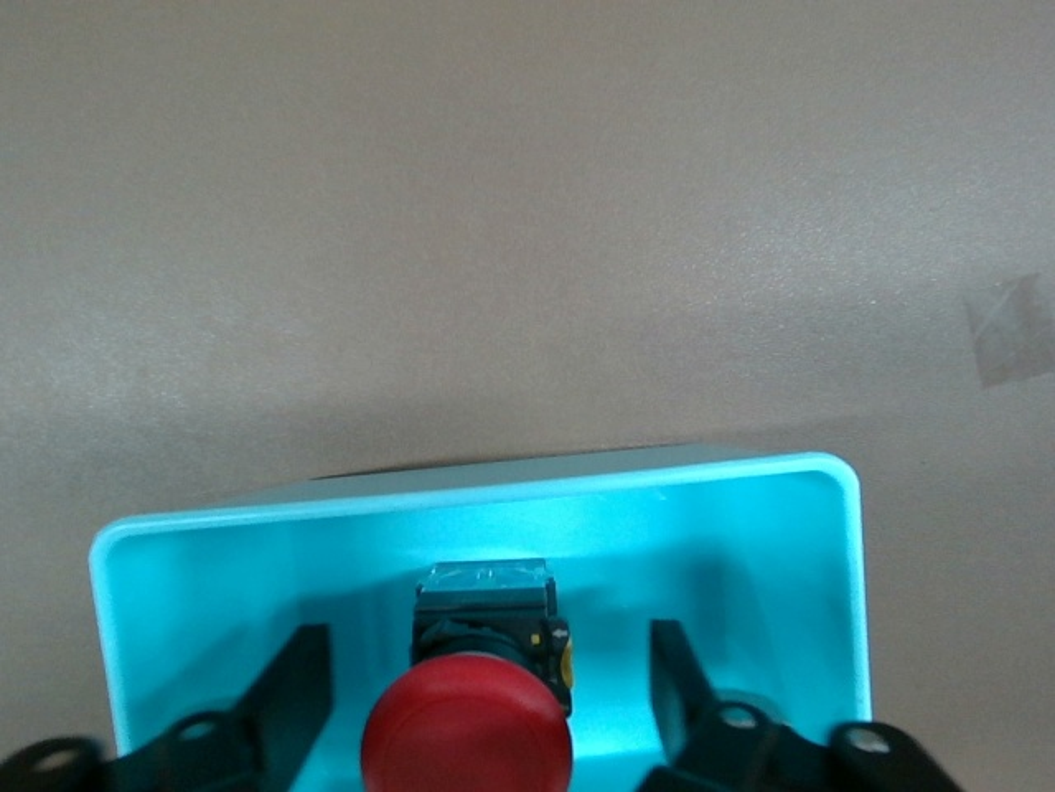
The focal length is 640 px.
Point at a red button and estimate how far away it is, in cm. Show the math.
Position in the image: (467, 721)
Endpoints: (368, 722), (566, 722)
Span in the image = 566 - 368 = 198 px
True span ≈ 3.4 cm
Depth = focal length · true span / span in the image = 640 · 3.4 / 198 = 11.0 cm
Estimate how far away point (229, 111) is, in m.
0.18
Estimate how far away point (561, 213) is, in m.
0.18
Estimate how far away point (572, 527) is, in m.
0.18
